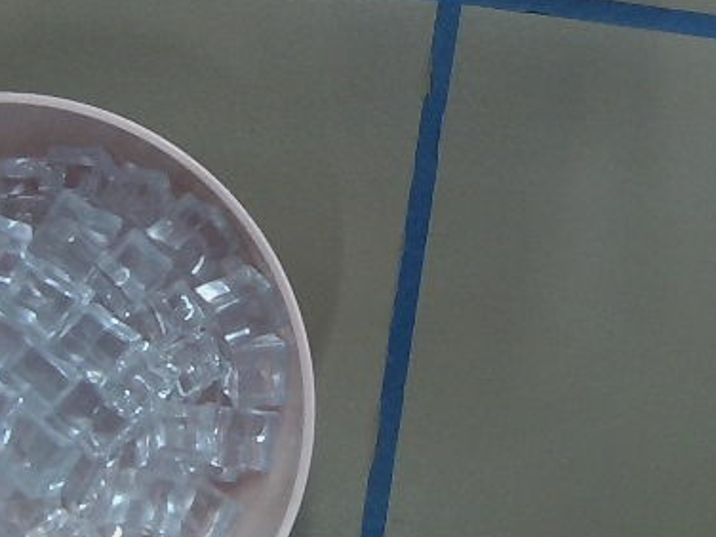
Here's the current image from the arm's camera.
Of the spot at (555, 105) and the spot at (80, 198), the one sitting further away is the spot at (555, 105).
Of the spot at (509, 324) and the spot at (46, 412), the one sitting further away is the spot at (509, 324).
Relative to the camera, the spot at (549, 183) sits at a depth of 37 centimeters.
